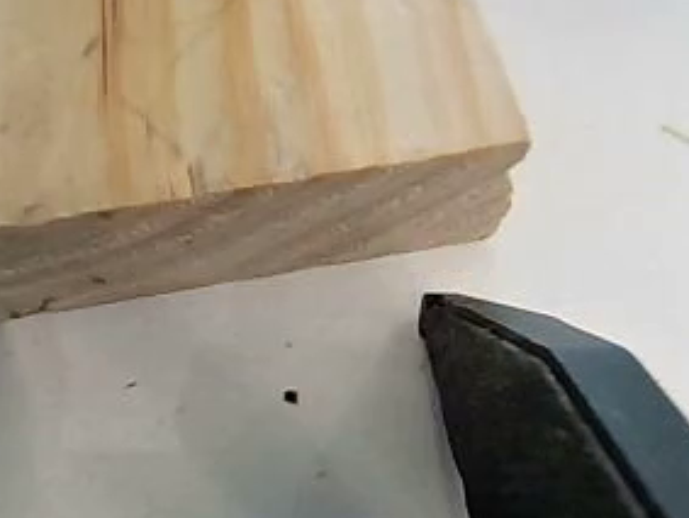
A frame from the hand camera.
Estimate how far from the lens the spot at pixel (244, 59) is.
about 9.3 cm
What is the distance between the camera and the spot at pixel (385, 300)?
about 10.8 cm
From the camera, how far is the spot at pixel (20, 322)?
about 10.1 cm
Distance of the spot at pixel (390, 23) from the lens?
about 9.7 cm
Tell me the distance from the viewpoint to the spot at pixel (434, 463).
about 10.0 cm
